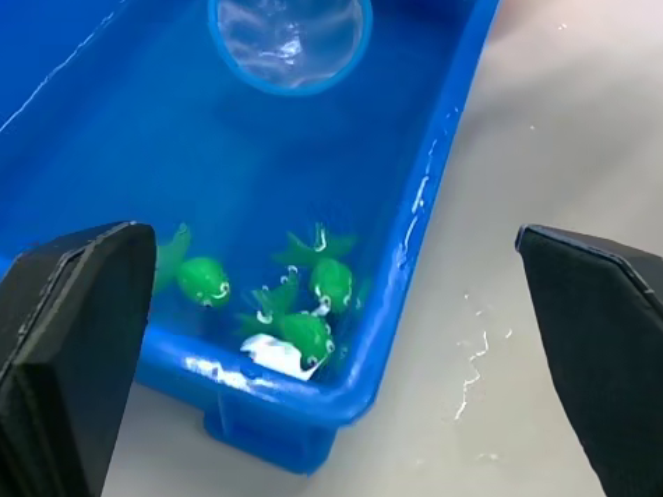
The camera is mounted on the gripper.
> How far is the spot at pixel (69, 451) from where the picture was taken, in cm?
6.1 cm
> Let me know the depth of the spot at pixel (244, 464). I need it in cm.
19.2 cm
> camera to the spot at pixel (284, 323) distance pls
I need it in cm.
20.4 cm
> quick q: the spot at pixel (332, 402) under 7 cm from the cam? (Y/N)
N
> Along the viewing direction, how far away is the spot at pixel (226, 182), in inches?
9.7 in
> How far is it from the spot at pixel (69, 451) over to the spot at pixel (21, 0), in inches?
8.5 in
